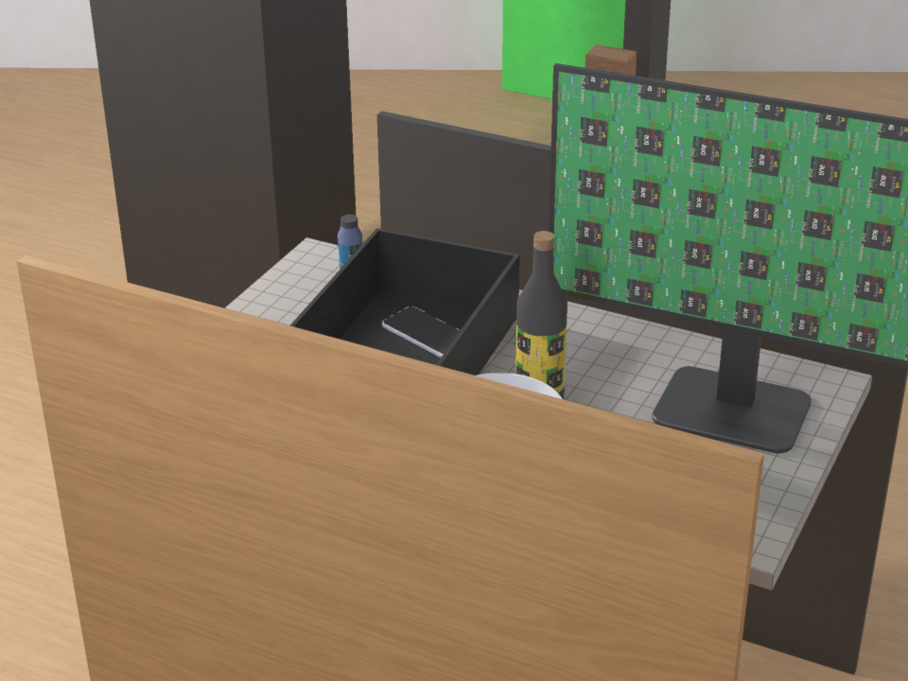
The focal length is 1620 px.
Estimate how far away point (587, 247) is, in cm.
247.3
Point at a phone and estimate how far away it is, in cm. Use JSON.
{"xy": [422, 329], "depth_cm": 271.0}
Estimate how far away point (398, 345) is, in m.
2.684
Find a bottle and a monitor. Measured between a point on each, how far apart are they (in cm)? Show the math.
Bottle: at (542, 320), depth ~ 241.7 cm
Monitor: at (732, 232), depth ~ 236.1 cm
Offset across the image ~ 30.2 cm
Depth offset = 241.7 - 236.1 = 5.6 cm
Distance = sqrt(offset across the image**2 + depth offset**2) = sqrt(30.2**2 + 5.6**2) = 30.7 cm
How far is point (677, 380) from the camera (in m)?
2.579
